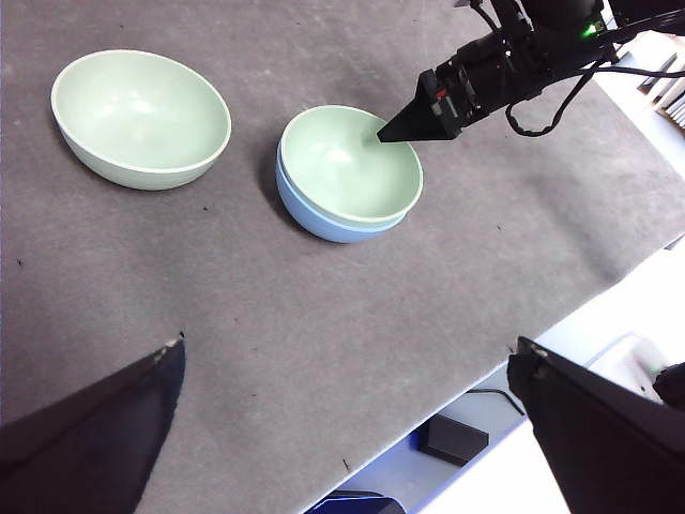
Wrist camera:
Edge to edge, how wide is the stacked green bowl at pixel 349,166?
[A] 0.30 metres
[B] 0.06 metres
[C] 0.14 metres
[C] 0.14 metres
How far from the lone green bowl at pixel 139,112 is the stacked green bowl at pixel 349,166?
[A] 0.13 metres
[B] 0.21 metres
[B] 0.21 metres
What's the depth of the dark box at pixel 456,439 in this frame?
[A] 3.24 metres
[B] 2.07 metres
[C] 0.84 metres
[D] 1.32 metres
[D] 1.32 metres
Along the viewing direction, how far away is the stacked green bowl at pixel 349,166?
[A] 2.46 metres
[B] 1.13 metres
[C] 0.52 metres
[C] 0.52 metres
